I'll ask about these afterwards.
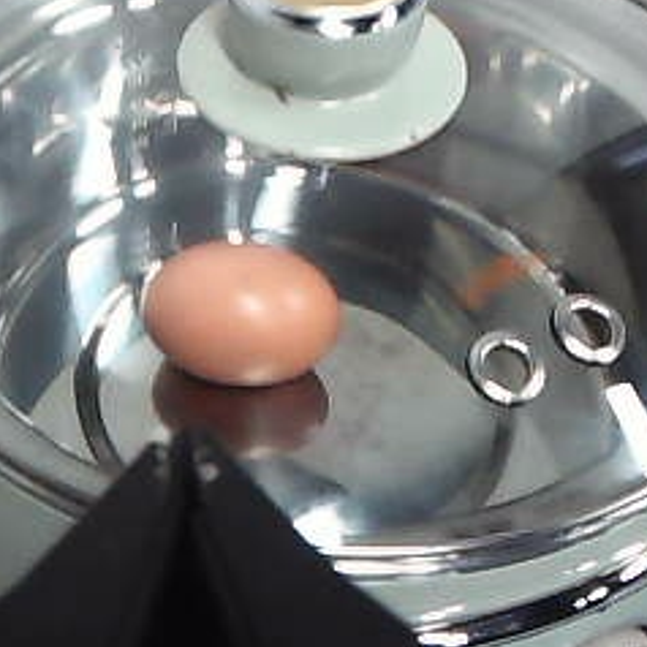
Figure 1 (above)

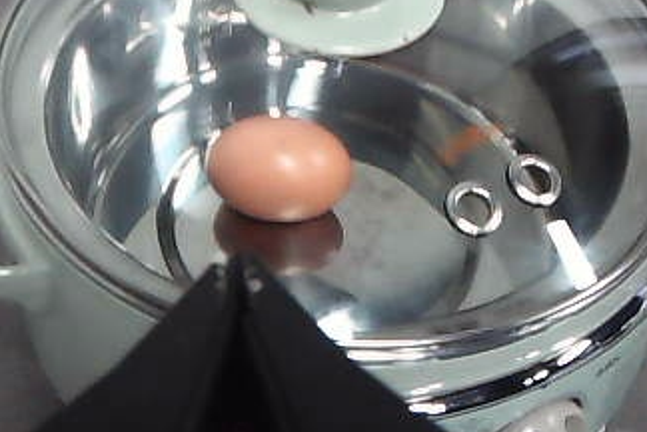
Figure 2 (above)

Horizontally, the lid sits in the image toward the right.
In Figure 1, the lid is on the right.
